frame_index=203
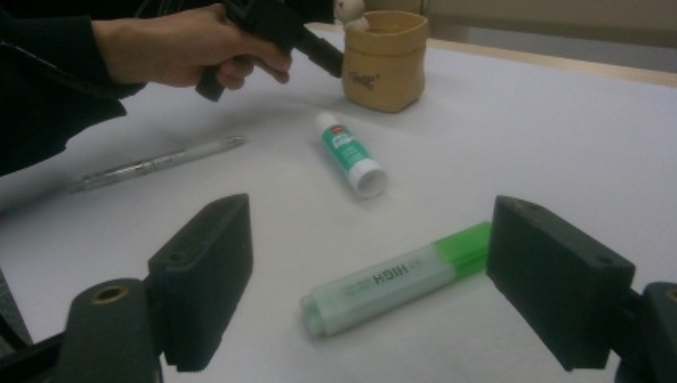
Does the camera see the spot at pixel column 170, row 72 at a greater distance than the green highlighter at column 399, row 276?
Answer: Yes.
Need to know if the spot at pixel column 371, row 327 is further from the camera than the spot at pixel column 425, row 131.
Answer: No.
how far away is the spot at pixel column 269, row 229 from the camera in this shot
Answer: 9.4 inches.
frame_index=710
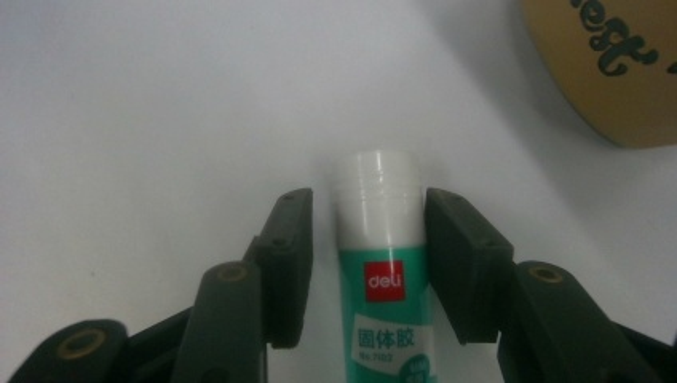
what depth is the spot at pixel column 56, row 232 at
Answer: 4.9 inches.
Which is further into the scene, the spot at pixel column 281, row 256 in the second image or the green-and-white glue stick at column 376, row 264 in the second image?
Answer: The green-and-white glue stick at column 376, row 264 in the second image.
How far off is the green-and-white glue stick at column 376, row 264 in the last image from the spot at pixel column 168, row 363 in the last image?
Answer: 2.0 inches.
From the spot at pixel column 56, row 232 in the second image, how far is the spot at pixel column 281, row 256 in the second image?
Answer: 4.2 inches.
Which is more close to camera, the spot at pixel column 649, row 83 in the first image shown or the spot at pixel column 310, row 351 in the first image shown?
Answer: The spot at pixel column 310, row 351 in the first image shown.
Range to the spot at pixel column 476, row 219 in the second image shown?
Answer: 3.0 inches.
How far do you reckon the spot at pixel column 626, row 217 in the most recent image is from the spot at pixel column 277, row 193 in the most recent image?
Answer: 4.5 inches.
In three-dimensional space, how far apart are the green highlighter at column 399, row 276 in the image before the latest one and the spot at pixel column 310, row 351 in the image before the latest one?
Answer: 2.3 inches.
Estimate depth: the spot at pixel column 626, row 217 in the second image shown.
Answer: 4.3 inches.
